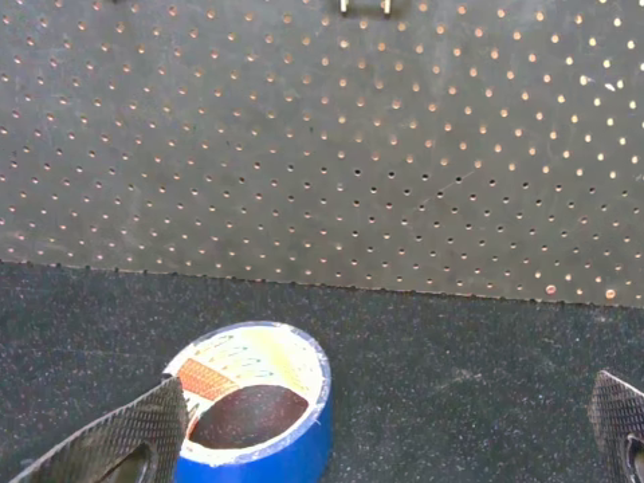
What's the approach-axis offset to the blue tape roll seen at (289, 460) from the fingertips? About 5.5 cm along the axis.
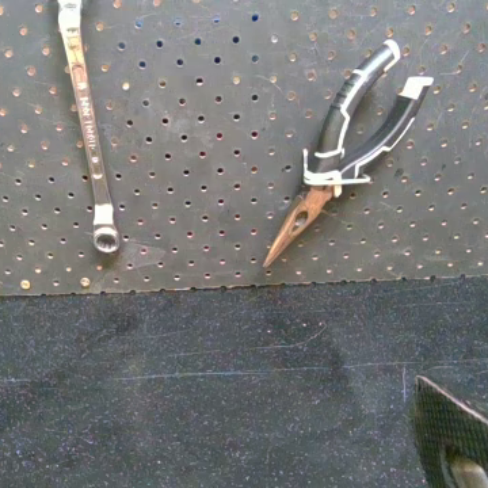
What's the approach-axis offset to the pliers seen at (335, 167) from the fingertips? About 22.6 cm along the axis.
